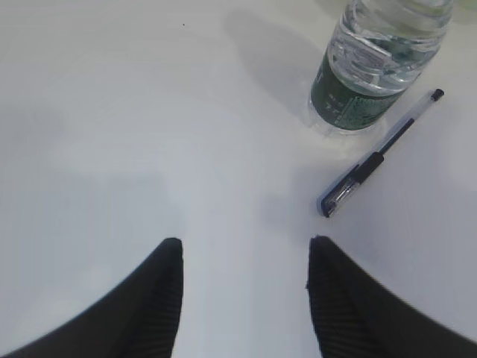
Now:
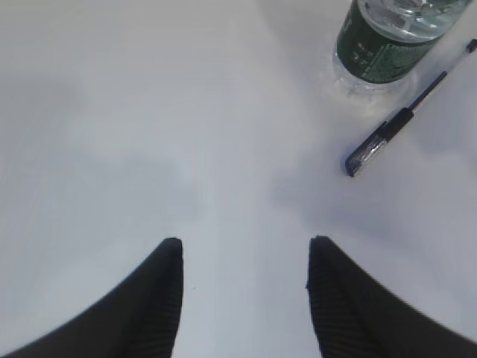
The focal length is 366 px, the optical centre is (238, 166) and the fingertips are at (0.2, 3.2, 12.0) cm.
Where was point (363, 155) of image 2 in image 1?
[338, 196]
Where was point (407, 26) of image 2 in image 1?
[375, 81]
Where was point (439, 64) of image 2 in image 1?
[406, 111]
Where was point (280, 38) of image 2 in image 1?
[258, 85]
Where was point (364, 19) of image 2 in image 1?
[334, 75]
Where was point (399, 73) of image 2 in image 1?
[368, 121]
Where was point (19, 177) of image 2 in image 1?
out of view
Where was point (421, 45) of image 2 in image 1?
[386, 98]
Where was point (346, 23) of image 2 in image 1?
[318, 76]
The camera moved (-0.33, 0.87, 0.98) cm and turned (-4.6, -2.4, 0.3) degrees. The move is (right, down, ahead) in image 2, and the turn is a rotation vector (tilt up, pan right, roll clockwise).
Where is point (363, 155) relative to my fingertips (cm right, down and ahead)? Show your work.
Match in image 1: (338, 196)
Lens distortion: small
Corrected for the turn = (338, 196) rotated by (4.6, 2.4, -0.3) degrees = (354, 166)
Disparity in y = 166 - 155 = 11 px
Pixels from centre = 166 - 166 = 0 px
Depth = (focal length * move down - pixels from centre * move ahead) / disparity = (366 * 0.87 - 0 * 0.98) / 11 = (318.42 - 0) / 11 = 318.42 / 11 = 28.9 cm
Right of the camera = (x - centre x) * depth / focal length = (363 - 238) * 28.9 / 366 = 9.9 cm
Down from the camera = (y - centre y) * depth / focal length = (155 - 166) * 28.9 / 366 = -0.9 cm
From the fingertips = (right, down, depth) - fingertips = (9.9, -0.9, 28.9) - (0.2, 3.2, 12.0) = (9.7, -4.1, 16.9) cm
Between the fingers? no
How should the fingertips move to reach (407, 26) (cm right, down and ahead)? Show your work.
Match in image 1: (375, 81)
Lens distortion: small
Corrected for the turn = (375, 81) rotated by (4.6, 2.4, -0.3) degrees = (396, 47)
Disparity in y = 47 - 26 = 21 px
Pixels from centre = 47 - 166 = -119 px
Depth = (focal length * move down - pixels from centre * move ahead) / disparity = (366 * 0.87 - (-119) * 0.98) / 21 = (318.42 - (-116.62)) / 21 = 435.04 / 21 = 20.7 cm
Right of the camera ≈ 9.4 cm
Down from the camera ≈ -7.8 cm
From the fingertips = (right, down, depth) - fingertips = (9.4, -7.8, 20.7) - (0.2, 3.2, 12.0) = (9.2, -11.0, 8.7) cm
Between the fingers? no
